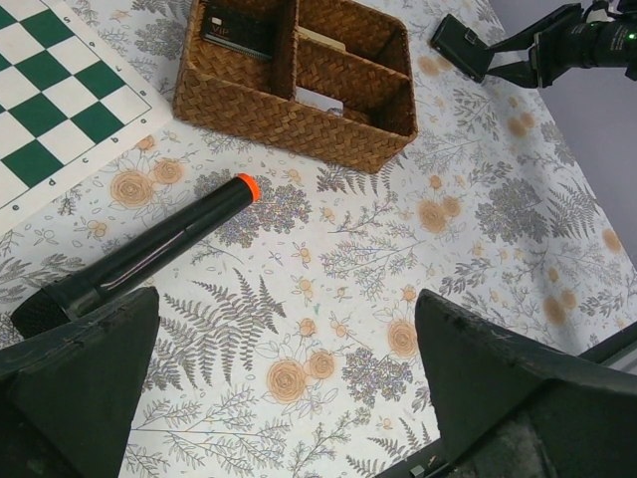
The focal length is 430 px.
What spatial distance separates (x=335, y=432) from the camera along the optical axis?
40.9 cm

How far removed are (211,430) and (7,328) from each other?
0.608 feet

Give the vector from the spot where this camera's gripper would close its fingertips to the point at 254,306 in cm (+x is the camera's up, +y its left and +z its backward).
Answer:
(-4.6, 5.1, -26.8)

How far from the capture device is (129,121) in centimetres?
42.6

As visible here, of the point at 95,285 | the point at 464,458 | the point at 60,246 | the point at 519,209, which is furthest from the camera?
the point at 519,209

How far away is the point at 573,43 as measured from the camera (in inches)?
23.59

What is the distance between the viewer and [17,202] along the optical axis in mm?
353

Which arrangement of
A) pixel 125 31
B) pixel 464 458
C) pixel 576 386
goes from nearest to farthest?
pixel 576 386 → pixel 464 458 → pixel 125 31

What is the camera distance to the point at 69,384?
0.279 feet

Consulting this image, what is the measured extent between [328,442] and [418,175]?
13.86 inches

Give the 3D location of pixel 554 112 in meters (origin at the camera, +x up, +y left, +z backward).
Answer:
(0.230, -0.427, -0.803)

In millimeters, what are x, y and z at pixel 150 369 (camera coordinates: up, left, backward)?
(-112, 144, -355)

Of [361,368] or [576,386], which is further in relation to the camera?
[361,368]

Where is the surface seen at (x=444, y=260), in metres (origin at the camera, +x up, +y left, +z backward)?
(-0.027, -0.157, -0.549)

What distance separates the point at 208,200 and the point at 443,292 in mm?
303

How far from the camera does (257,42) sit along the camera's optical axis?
1.744 feet

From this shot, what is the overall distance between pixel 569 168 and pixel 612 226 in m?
0.12

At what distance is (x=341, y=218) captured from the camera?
0.50 meters

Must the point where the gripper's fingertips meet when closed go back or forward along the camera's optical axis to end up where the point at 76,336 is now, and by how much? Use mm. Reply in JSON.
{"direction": "back", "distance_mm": 56}

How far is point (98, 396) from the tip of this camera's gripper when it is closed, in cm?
6.7

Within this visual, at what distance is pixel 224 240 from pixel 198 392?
14.7 cm

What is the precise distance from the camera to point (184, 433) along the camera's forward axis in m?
0.35

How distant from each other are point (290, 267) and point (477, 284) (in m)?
0.26

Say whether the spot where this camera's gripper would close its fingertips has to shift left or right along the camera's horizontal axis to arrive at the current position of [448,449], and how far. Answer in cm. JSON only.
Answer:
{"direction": "right", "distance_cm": 4.8}

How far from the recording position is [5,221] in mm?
344

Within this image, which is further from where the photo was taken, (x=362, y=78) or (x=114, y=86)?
(x=362, y=78)

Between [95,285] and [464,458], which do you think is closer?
[464,458]
